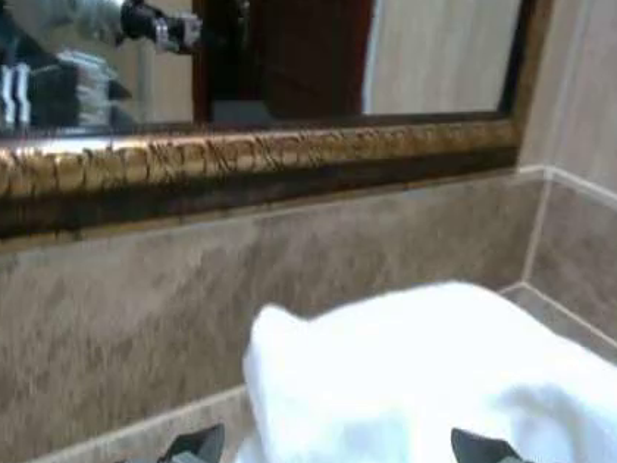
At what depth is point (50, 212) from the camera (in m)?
0.285

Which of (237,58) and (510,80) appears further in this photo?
(237,58)

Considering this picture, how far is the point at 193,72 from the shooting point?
1459 mm

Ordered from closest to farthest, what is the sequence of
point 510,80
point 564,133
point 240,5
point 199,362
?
point 199,362 < point 510,80 < point 564,133 < point 240,5

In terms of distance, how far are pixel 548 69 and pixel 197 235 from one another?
43.8cm

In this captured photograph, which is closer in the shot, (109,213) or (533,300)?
(109,213)

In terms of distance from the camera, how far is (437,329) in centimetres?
30.5

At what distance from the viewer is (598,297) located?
552 mm

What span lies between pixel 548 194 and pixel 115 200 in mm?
511

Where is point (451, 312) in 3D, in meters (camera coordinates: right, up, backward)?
(0.096, -0.041, -0.316)

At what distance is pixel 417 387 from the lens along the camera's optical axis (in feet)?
0.900

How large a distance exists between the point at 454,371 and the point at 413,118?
21.9 centimetres

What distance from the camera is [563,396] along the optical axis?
0.263 metres

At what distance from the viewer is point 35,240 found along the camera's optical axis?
0.287 meters

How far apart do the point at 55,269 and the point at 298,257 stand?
18.3cm

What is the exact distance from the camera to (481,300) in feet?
1.059

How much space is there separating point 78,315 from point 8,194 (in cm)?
7.2

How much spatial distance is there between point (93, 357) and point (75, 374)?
0.013 m

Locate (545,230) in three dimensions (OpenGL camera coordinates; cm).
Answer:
(29.9, 0.1, -60.0)

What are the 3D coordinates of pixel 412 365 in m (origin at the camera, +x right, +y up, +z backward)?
(0.063, -0.061, -0.285)

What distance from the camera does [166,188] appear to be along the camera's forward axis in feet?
1.051

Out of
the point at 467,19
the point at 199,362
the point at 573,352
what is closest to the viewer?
the point at 573,352

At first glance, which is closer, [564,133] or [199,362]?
[199,362]
